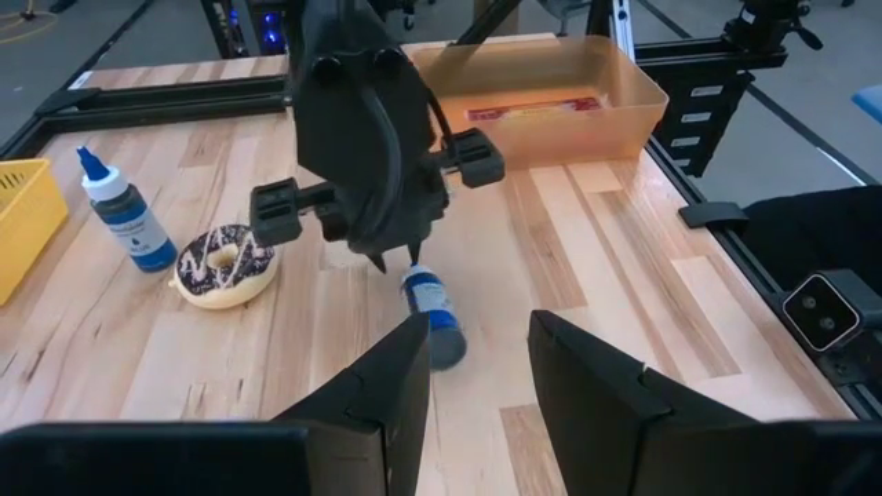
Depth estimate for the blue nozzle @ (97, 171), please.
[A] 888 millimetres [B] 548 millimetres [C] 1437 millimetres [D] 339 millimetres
[D] 339 millimetres
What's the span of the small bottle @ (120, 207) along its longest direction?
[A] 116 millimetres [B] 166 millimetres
[A] 116 millimetres
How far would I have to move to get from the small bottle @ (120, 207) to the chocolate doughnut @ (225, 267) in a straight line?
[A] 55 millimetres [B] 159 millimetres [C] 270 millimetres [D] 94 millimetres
[D] 94 millimetres
